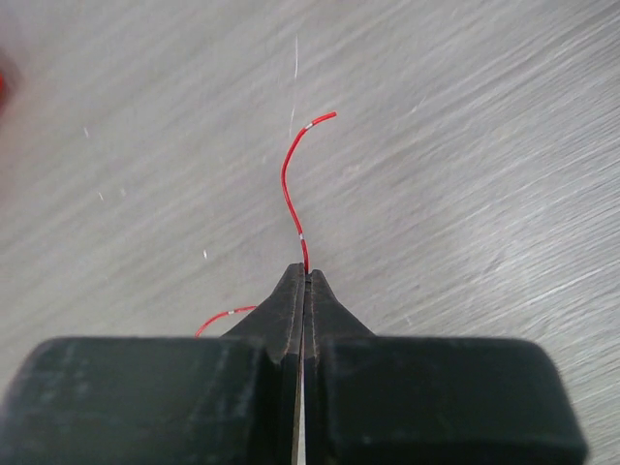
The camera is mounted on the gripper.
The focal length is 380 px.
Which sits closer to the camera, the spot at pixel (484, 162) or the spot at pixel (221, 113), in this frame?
spot at pixel (484, 162)
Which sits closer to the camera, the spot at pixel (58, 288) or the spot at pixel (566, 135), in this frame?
spot at pixel (566, 135)
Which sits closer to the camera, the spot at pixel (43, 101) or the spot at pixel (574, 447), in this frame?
spot at pixel (574, 447)
